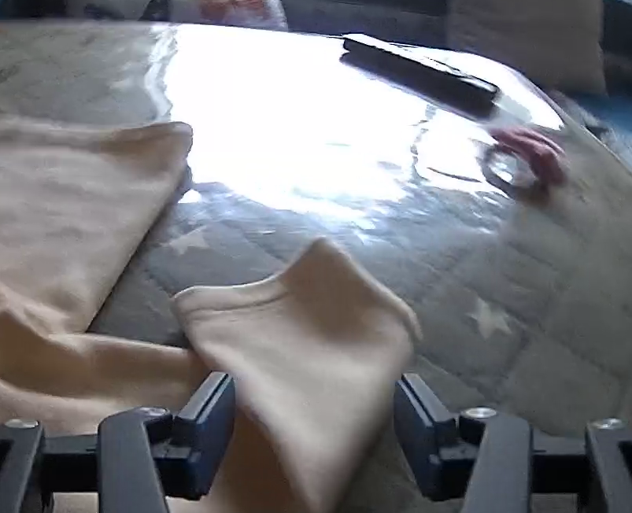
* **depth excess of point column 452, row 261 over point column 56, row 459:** 207 mm.
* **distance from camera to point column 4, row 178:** 286 mm.
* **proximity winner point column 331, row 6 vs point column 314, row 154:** Point column 314, row 154.
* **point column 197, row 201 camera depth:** 301 mm.
